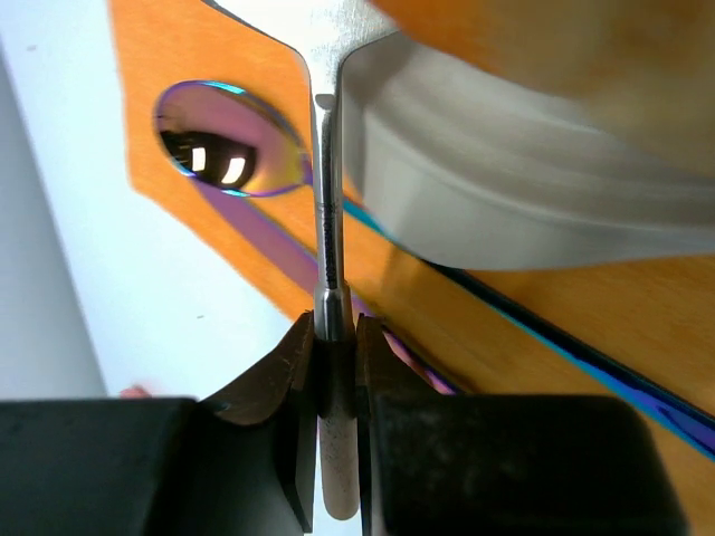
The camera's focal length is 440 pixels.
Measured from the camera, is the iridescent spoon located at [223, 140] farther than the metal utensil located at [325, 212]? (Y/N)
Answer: Y
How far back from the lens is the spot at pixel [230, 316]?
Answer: approximately 23.5 centimeters
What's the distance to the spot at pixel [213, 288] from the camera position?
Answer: approximately 23.3 centimeters
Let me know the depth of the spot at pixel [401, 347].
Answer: approximately 15.2 centimeters
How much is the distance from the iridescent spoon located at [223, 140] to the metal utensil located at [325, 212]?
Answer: approximately 6.1 centimeters
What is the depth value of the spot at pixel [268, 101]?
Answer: approximately 13.7 centimeters
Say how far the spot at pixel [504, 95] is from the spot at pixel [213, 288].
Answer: approximately 18.8 centimeters
